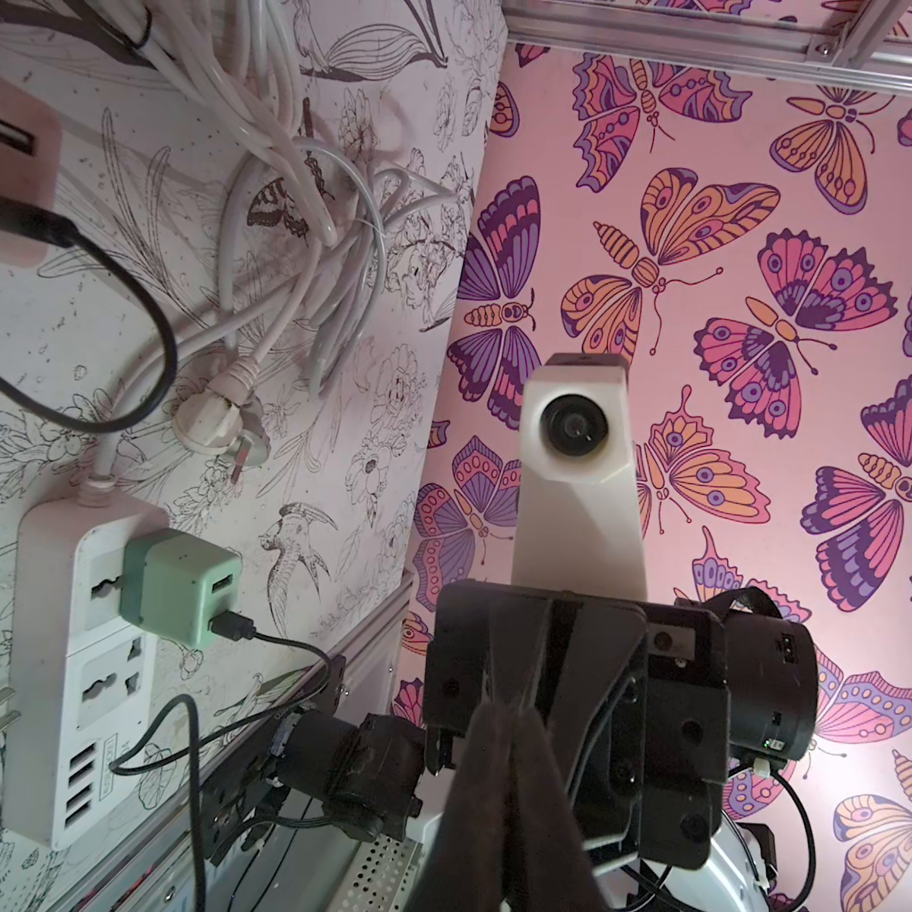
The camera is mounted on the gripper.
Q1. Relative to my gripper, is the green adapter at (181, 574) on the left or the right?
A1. left

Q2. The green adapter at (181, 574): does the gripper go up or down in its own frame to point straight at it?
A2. down

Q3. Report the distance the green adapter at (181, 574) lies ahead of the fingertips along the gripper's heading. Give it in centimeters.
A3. 12.2

